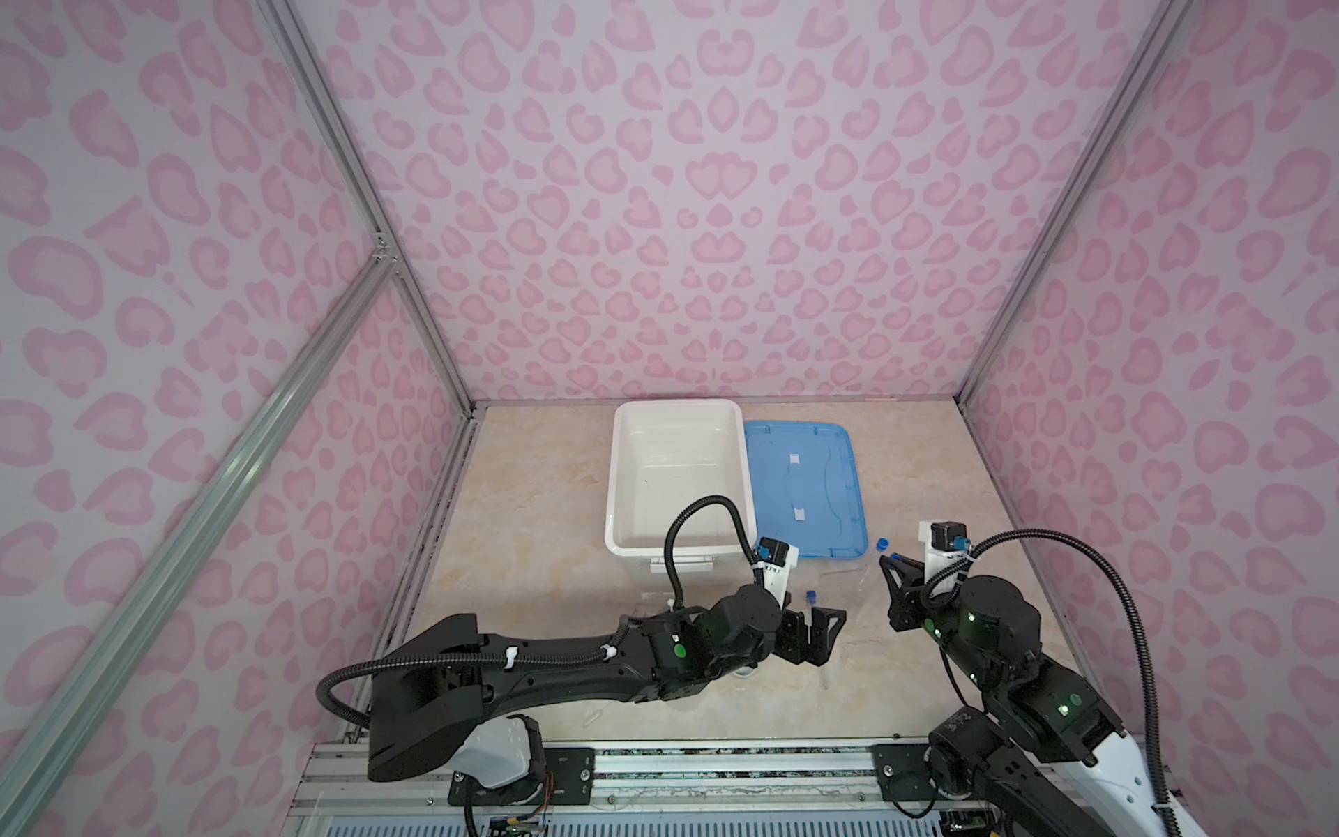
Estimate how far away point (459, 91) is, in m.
0.788
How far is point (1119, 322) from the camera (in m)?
0.833
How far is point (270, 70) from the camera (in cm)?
70.4
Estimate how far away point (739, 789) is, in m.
0.739
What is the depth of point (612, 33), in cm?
74.3
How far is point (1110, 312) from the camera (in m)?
0.846
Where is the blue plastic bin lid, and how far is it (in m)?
(805, 494), 1.063 m
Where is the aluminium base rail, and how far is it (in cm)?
(787, 788), 73.8 cm
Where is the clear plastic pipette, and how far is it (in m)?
(586, 723), 0.803 m
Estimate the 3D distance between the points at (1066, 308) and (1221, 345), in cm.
29.4
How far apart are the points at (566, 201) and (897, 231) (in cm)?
60.0
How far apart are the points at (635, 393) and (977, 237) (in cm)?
76.7
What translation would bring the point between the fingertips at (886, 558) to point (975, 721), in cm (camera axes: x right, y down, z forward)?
8.8, 19.4, -6.9
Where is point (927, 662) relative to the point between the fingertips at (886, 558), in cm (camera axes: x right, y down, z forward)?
11.2, 19.6, 11.8
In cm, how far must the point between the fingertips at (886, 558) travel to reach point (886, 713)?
26.6
